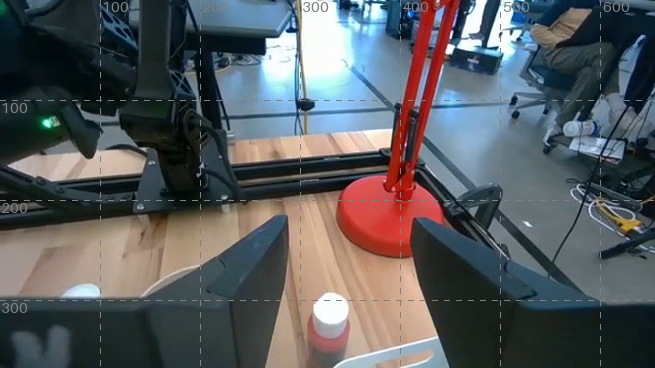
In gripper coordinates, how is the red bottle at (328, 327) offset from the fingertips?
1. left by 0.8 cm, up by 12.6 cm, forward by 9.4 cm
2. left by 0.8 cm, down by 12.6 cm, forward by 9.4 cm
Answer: 2.
